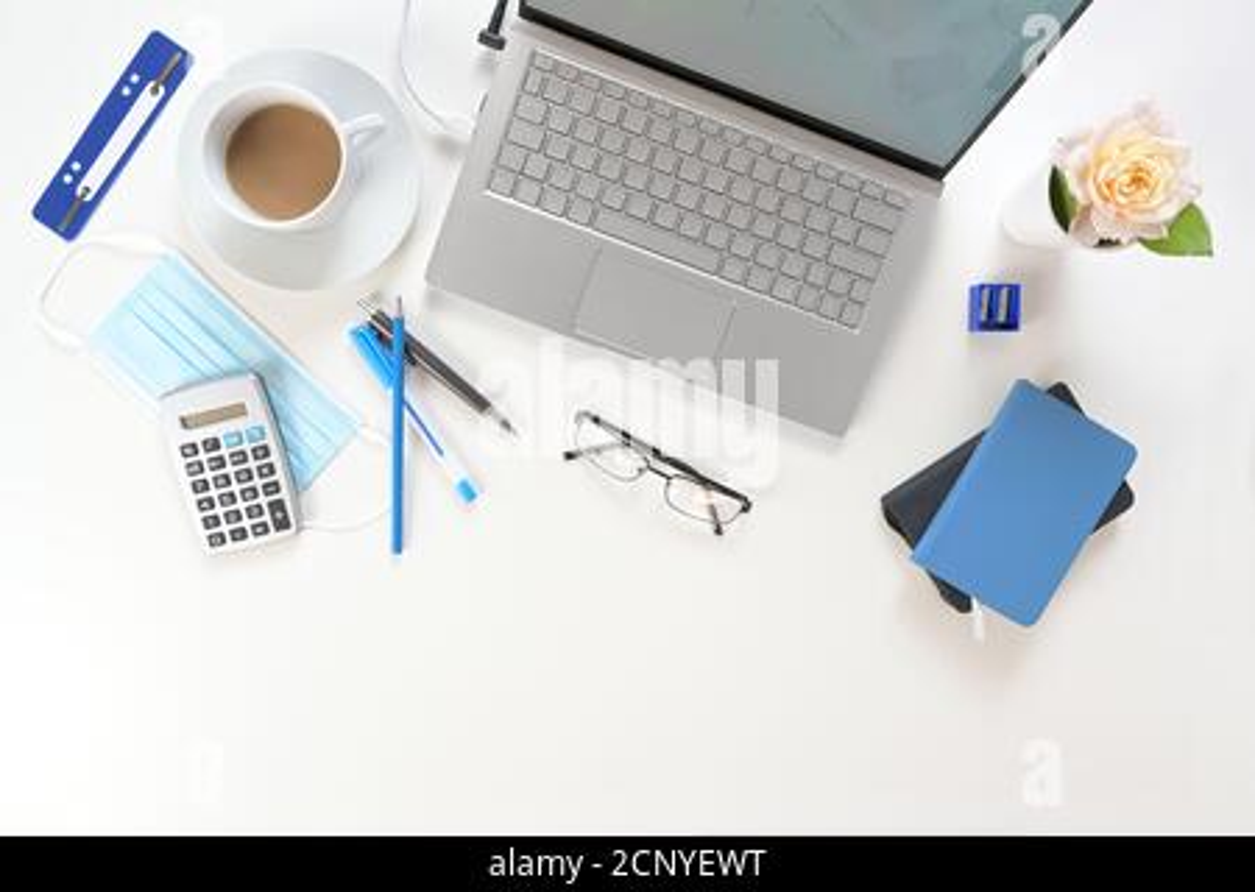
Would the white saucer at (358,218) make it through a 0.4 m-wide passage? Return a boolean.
true
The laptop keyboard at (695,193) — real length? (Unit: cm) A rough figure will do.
Around 26 cm long.
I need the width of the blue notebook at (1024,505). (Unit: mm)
About 92 mm.
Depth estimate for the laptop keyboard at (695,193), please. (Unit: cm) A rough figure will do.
Depth: 113 cm.
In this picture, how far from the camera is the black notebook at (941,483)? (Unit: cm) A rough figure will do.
The camera is 115 cm from the black notebook at (941,483).
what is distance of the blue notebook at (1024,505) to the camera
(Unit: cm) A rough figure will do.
Maybe 113 cm.
